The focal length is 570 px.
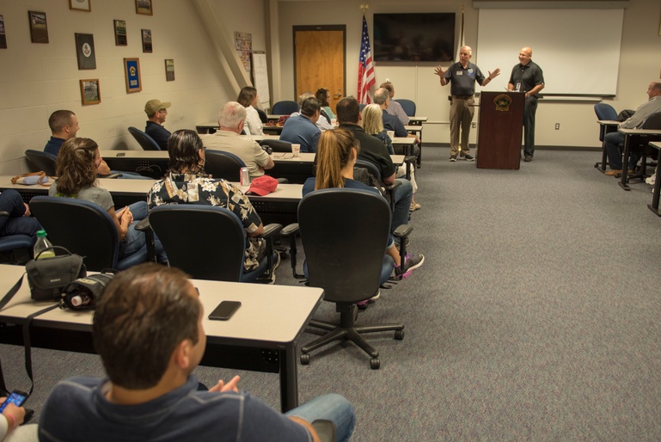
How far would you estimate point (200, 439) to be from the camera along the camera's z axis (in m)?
1.03

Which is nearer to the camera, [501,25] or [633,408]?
[633,408]

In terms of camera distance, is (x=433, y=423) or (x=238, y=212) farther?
(x=238, y=212)

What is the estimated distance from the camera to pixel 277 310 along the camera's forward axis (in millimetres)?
1845

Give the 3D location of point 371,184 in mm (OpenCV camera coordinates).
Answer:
(256, -226, 3484)

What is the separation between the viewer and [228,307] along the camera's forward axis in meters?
1.85

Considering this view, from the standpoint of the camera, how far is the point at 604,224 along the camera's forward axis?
5.37 meters

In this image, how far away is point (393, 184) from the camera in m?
4.15

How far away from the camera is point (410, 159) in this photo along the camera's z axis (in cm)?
529

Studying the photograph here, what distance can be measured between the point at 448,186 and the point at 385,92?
1474 mm

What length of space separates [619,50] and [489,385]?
28.7ft

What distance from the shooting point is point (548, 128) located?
1000 centimetres

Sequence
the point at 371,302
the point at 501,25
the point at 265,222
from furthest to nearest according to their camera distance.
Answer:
the point at 501,25, the point at 265,222, the point at 371,302

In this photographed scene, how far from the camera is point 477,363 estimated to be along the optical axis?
9.47 ft

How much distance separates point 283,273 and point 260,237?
1173mm

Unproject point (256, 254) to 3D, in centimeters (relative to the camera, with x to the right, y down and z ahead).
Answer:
(-40, 18, 309)

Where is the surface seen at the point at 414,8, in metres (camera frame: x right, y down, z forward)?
(1.49, -3.76, 9.94)

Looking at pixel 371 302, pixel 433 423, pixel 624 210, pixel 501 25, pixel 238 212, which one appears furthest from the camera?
pixel 501 25

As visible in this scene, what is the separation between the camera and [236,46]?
352 inches

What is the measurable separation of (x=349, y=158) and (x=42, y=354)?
192 centimetres

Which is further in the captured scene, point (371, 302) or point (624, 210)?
point (624, 210)

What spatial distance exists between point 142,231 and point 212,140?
142 cm

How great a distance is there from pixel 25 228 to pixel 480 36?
27.3 feet
